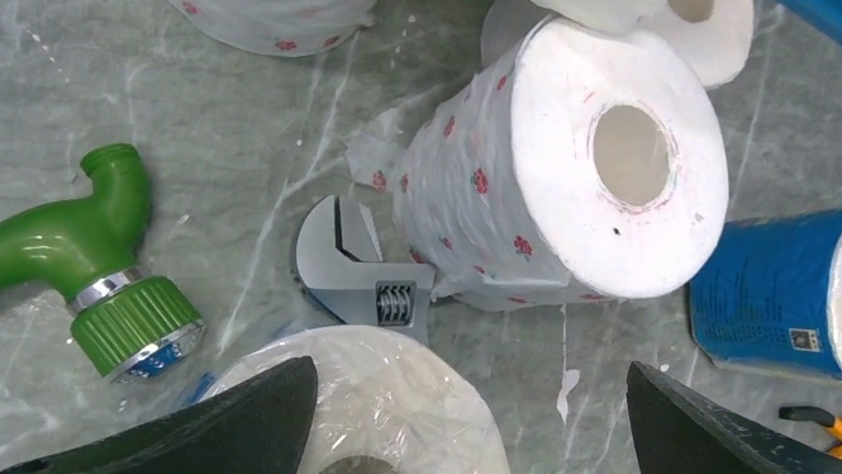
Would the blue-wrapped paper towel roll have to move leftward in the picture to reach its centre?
yes

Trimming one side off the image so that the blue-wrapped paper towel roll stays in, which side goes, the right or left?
left

